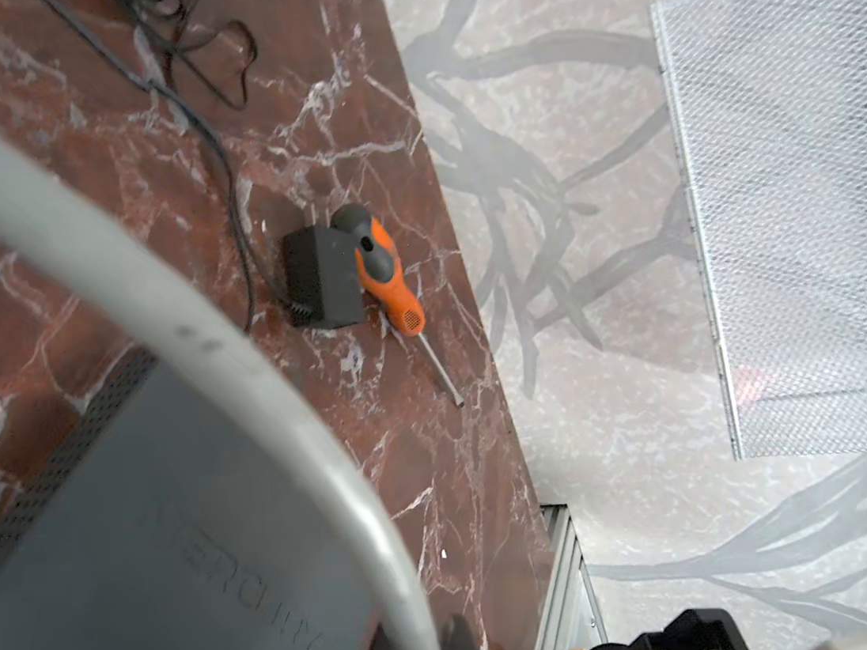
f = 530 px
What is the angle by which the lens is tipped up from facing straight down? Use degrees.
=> 63°
